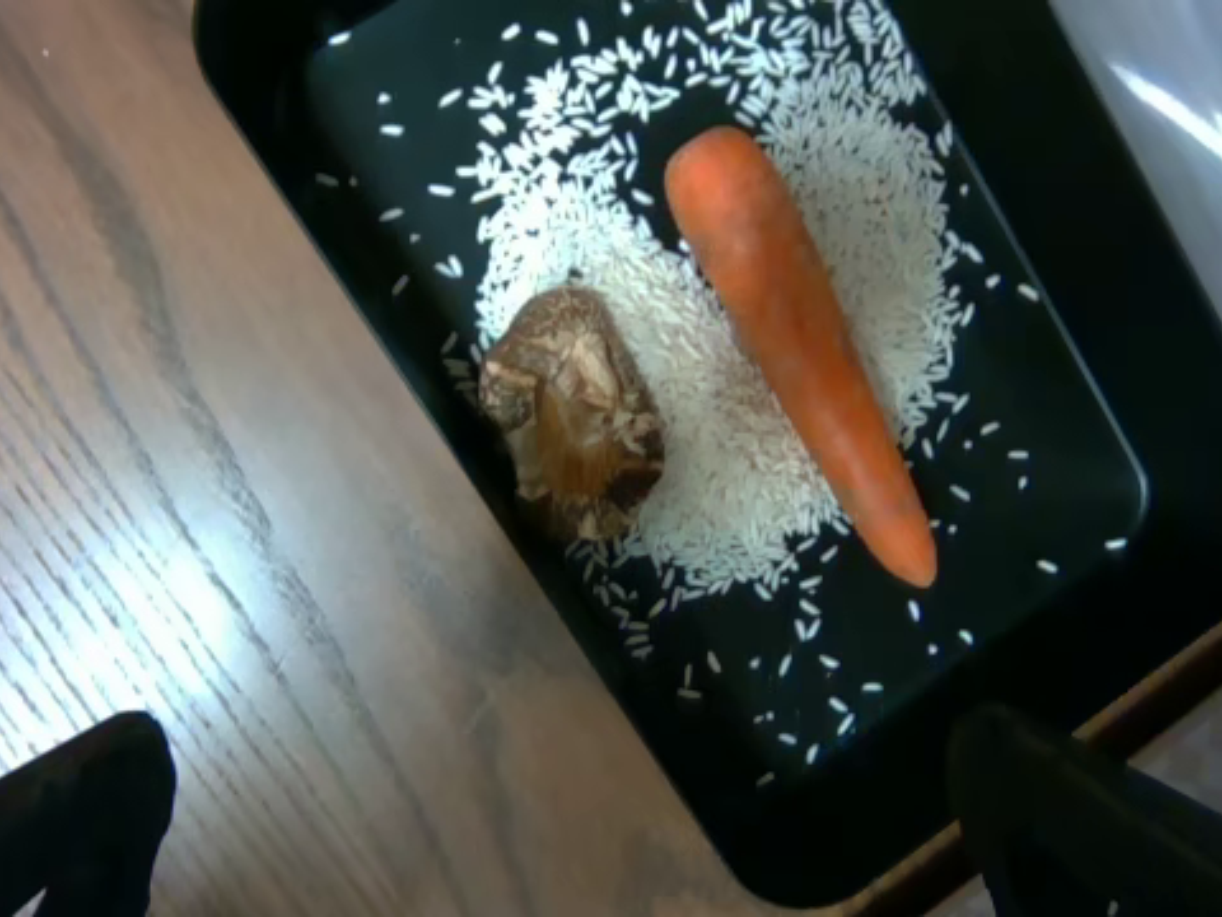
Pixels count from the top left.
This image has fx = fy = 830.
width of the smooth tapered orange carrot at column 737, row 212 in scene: 0.9 in
